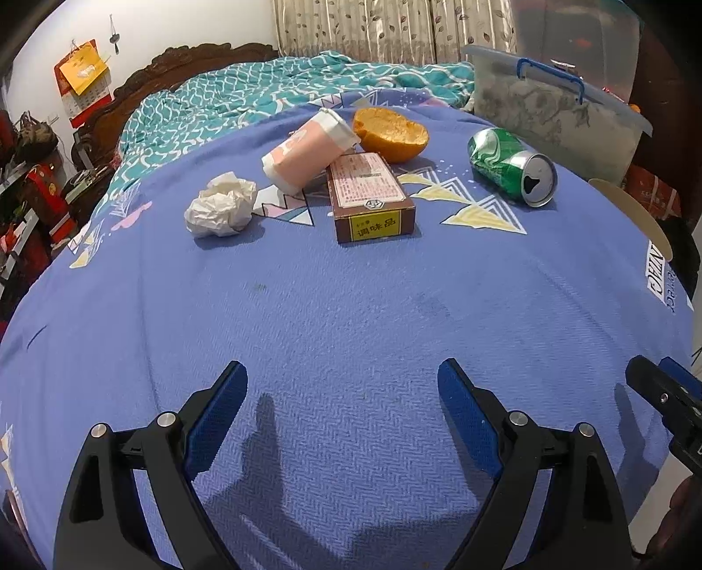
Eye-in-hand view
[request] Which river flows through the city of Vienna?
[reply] The Danube
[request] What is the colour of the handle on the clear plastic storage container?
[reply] Blue
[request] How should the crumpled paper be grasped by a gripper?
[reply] Close the jaws gently around its middle so that it is held without being flattened further.
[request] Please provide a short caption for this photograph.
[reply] Assorted discarded items on a bed
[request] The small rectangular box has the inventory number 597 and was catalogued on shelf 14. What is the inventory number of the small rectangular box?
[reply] 597
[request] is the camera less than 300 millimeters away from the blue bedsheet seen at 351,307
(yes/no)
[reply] Yes
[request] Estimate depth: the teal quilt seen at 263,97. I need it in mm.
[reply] 785
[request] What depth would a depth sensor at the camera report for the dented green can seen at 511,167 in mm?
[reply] 194
